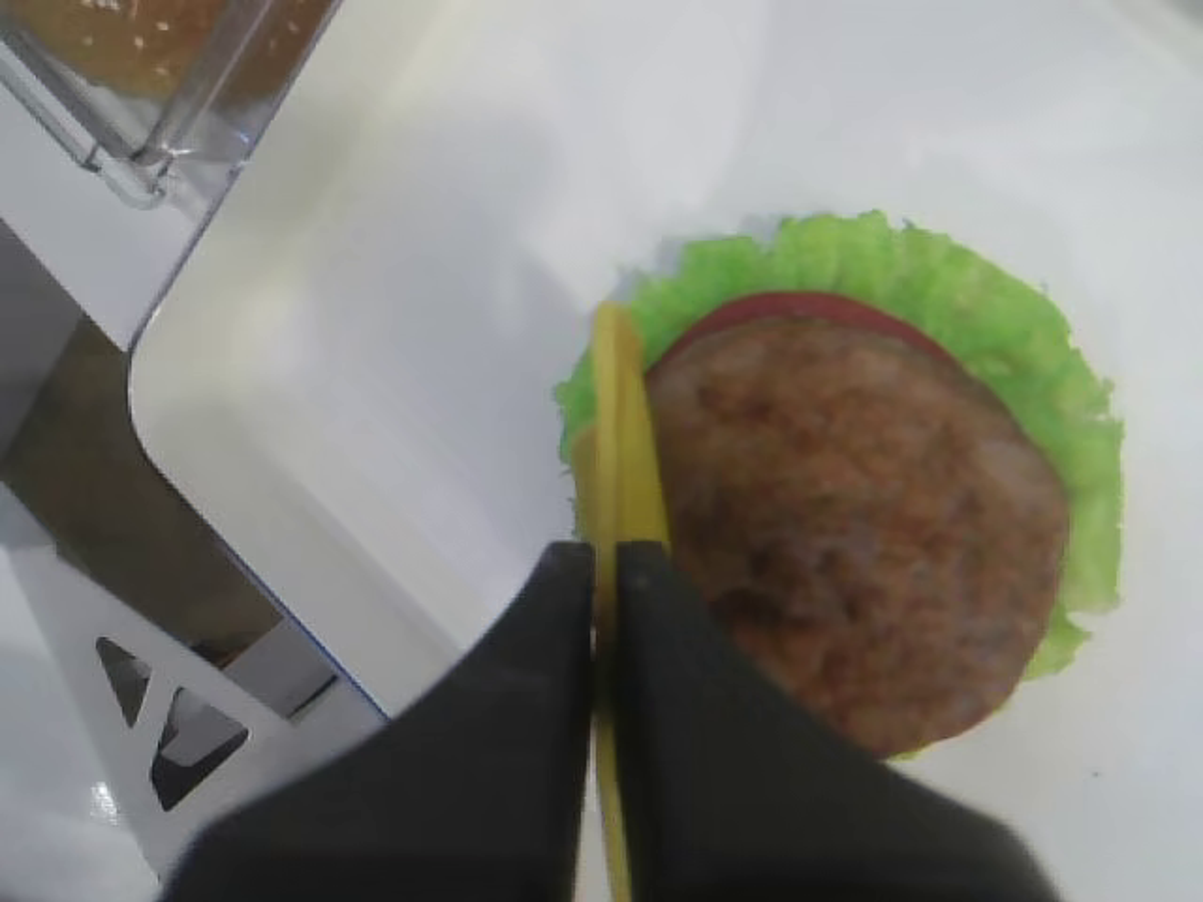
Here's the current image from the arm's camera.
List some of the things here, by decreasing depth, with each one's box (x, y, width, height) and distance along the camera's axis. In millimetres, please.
1. clear plastic container: [0, 0, 336, 205], 222 mm
2. brown burger bun: [0, 0, 331, 101], 215 mm
3. green lettuce leaf: [555, 212, 569, 466], 181 mm
4. red tomato slice: [652, 291, 305, 79], 181 mm
5. brown burger patty: [648, 319, 420, 436], 175 mm

